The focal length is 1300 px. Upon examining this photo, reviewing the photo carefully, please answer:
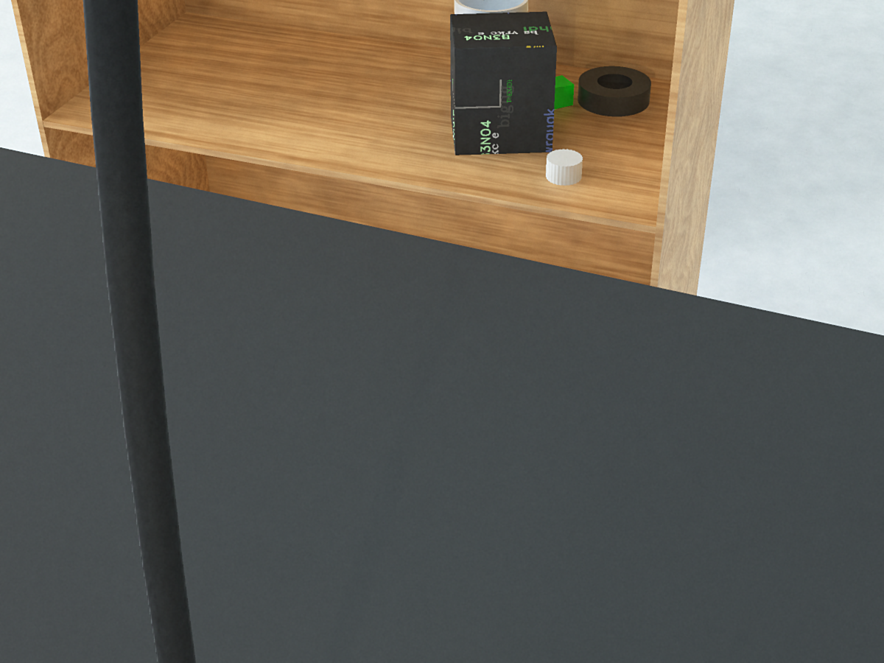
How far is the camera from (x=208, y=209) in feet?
2.482

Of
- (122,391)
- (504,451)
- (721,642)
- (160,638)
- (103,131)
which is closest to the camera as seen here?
(103,131)

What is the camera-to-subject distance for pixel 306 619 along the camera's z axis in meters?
0.505

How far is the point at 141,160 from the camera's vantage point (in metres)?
0.226

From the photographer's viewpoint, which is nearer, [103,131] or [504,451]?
[103,131]

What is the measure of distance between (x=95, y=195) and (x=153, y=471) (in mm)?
539

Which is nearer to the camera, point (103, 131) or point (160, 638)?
point (103, 131)

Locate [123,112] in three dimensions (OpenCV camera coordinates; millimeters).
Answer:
(-54, -37, 219)

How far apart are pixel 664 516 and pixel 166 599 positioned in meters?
0.306

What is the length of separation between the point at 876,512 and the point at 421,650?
0.205m

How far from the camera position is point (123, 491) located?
564 mm

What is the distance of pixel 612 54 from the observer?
1.232 m

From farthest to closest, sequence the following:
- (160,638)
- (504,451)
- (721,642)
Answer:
1. (504,451)
2. (721,642)
3. (160,638)

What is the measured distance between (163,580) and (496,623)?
0.794ft

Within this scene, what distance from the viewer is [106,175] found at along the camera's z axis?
0.740 feet

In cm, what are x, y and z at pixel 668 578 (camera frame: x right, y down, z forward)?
(9.1, 9.9, 52.0)

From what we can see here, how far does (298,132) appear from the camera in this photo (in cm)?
114.7

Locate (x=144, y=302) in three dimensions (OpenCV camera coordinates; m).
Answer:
(-0.055, -0.005, 0.241)

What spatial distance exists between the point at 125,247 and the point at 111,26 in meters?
0.042

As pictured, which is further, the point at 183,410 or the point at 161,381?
the point at 183,410

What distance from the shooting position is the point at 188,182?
1449 mm

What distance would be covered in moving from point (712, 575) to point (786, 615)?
1.29 inches

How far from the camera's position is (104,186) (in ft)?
0.745
